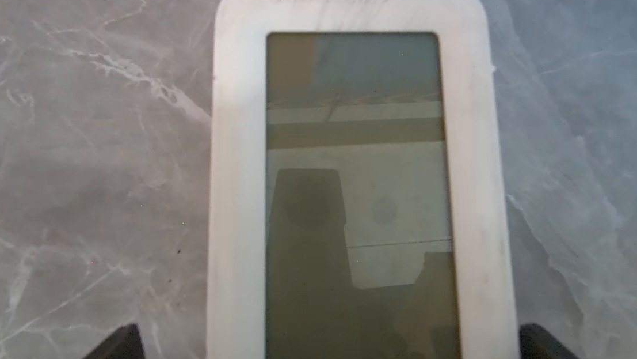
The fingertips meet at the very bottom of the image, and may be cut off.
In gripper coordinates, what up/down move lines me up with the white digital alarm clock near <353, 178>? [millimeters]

up: 31

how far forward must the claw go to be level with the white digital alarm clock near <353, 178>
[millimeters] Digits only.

23

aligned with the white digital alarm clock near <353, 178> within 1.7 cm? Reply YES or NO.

NO.

